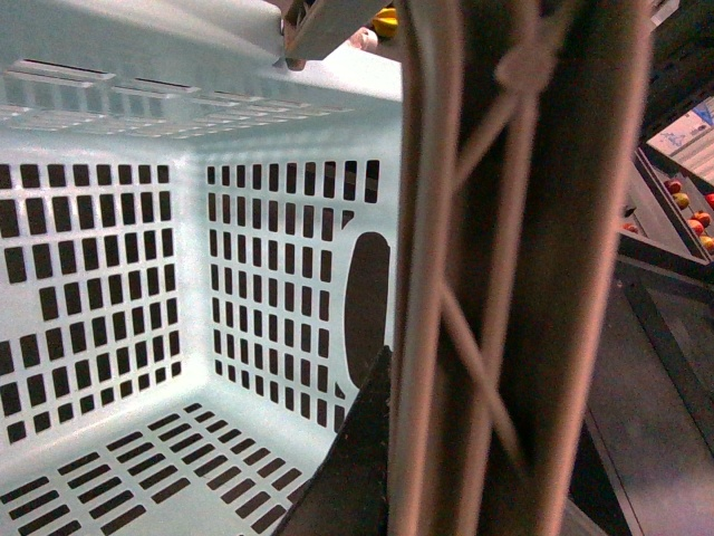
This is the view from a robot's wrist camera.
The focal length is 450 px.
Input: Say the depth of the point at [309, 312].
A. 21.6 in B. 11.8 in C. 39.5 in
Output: B
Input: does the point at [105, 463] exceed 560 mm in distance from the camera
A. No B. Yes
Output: A
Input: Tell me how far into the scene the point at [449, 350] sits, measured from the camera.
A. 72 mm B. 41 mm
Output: A
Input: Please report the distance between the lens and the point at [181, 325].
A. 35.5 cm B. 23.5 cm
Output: A
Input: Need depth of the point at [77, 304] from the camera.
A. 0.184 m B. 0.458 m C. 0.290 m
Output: C
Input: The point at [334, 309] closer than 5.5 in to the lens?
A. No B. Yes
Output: A
